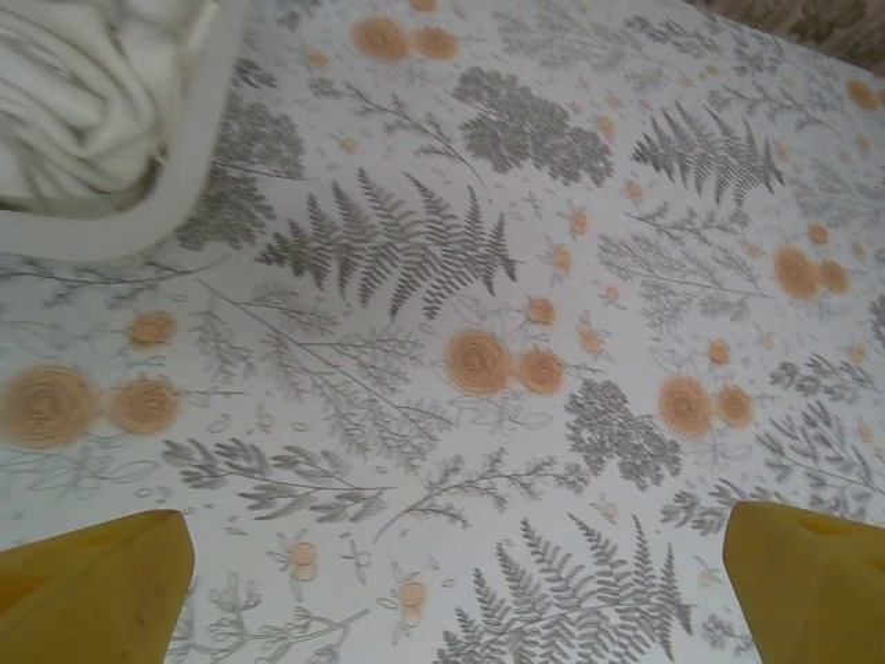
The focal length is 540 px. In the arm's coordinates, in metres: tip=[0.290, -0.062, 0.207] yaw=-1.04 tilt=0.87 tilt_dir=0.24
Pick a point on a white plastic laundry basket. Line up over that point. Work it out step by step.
White plastic laundry basket: pixel (194, 125)
Spot straight below the gripper: (331, 540)
Offset right in the image ≈ -0.073 m
Offset up in the image ≈ 0.145 m
Image right, in the arm's axes = (cos(yaw), sin(yaw)) = (cos(-1.04), sin(-1.04)) = (0.506, -0.862)
Image up, in the arm's axes = (-sin(yaw), cos(yaw)) = (0.862, 0.506)
Move = offset right × image right + offset up × image up = -0.073 × (0.506, -0.862) + 0.145 × (0.862, 0.506) = (0.088, 0.136) m
Target = tip + move = (0.290, -0.062) + (0.088, 0.136) = (0.378, 0.074) m
Length of the move = √(0.088² + 0.136²) = 0.162 m
Lined up to begin with (within 0.02 m)? 0.162 ≥ 0.02, so no
